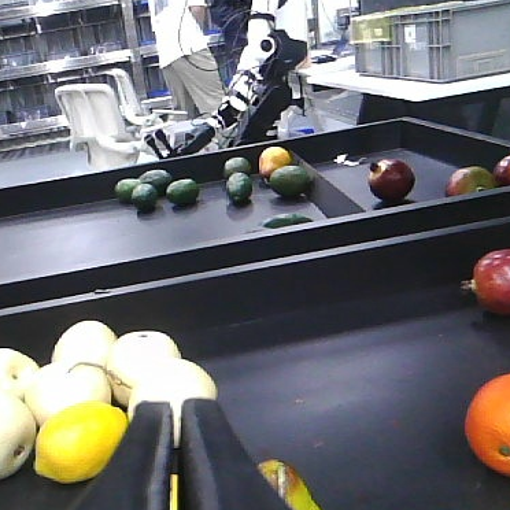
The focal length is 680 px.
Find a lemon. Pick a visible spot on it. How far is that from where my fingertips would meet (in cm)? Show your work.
Where the fingertips would meet: at (170, 451), depth ≈ 12.0 cm
Lemon: at (80, 440), depth ≈ 59.2 cm
Ahead = object depth − fingertip depth = 59.2 − 12.0 = 47.2 cm
Right of the fingertips ≈ -7.8 cm
Down from the fingertips ≈ 10.8 cm
Distance = √(ahead² + right² + down²) = √(47.2² + (-7.8)² + 10.8²) = 49.0 cm
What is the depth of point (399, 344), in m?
0.760
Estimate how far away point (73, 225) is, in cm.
145.9
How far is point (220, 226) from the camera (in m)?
1.283
